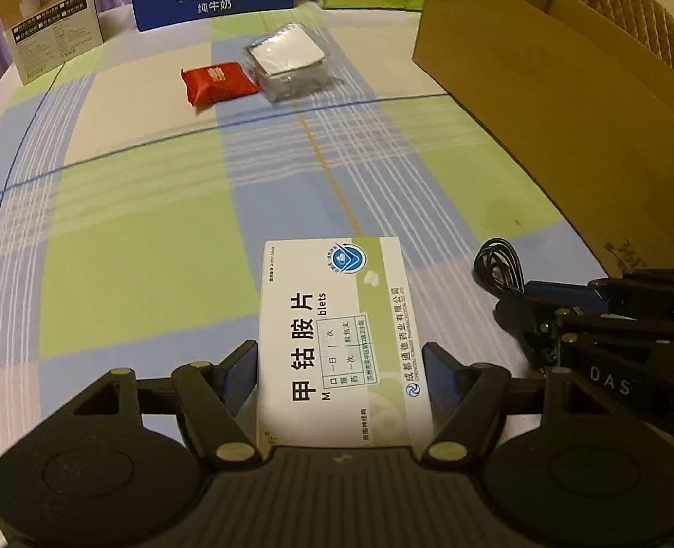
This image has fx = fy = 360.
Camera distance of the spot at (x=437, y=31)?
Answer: 293 millimetres.
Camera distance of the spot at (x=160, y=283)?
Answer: 194 millimetres.
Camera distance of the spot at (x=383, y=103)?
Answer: 301 millimetres.
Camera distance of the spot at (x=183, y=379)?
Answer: 89 millimetres.
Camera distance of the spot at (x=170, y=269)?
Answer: 199 millimetres.
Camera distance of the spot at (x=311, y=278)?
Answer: 152 millimetres.
